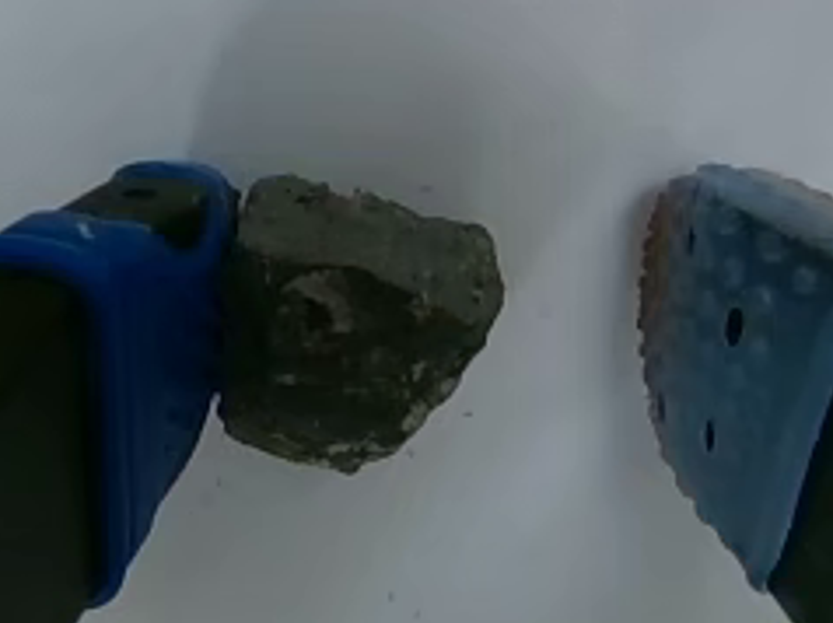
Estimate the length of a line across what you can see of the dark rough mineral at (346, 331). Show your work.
Actual span ≈ 2.2 cm
Edge pixels: (227, 296), (465, 367)
Apparent span = √((465 − 227)² + (367 − 296)²) = 248 px
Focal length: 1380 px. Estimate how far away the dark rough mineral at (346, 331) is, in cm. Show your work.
Depth = focal length × actual span / apparent span = 1380 × 2.2 / 248 = 12.2 cm
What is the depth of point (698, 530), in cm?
12.6
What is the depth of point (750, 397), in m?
0.113
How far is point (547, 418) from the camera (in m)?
0.122
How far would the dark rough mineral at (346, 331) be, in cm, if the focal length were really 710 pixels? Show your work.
Depth = focal length × actual span / apparent span = 710 × 2.2 / 248 = 6.3 cm
